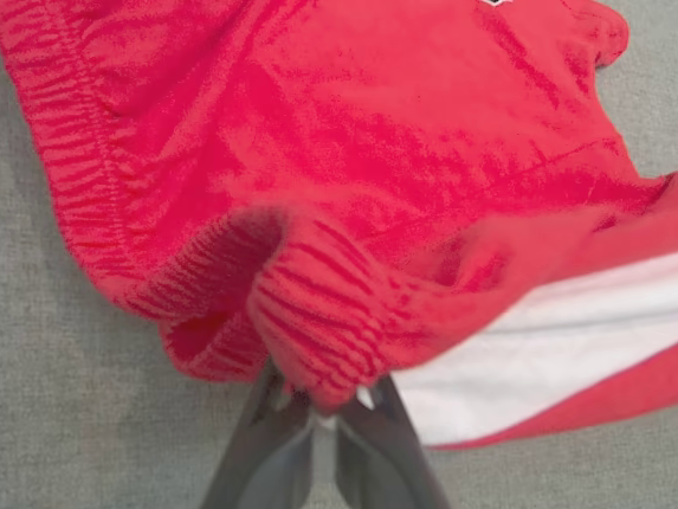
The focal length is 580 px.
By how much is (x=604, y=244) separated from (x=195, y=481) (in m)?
0.12

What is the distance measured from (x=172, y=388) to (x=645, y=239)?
126mm

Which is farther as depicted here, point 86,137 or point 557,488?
point 557,488

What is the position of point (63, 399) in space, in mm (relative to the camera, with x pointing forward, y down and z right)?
(149, 39, -75)

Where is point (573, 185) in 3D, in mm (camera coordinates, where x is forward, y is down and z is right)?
(240, -28, 94)

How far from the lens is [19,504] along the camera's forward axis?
5.46 inches

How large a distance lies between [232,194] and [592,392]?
11.2cm

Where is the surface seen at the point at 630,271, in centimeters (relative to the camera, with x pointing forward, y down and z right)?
(11.6, 0.4, 5.8)

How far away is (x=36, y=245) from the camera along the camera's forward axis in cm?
15.7

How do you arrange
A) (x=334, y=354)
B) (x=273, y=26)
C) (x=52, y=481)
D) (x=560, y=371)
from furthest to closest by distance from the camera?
(x=273, y=26), (x=52, y=481), (x=560, y=371), (x=334, y=354)

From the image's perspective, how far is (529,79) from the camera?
0.841 feet

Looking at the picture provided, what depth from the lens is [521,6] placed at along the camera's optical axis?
27.4 centimetres

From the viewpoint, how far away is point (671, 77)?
0.34m

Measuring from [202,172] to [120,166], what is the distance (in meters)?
0.03

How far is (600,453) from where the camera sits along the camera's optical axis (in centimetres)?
23.2

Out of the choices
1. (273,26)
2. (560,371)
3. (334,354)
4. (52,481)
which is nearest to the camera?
(334,354)

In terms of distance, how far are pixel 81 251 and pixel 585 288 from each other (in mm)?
124

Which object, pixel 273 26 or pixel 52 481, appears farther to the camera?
pixel 273 26

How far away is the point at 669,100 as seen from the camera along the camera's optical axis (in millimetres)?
328

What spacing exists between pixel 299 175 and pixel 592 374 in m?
0.11

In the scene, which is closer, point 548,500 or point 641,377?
point 641,377

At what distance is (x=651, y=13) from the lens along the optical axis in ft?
1.18

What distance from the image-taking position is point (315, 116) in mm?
199
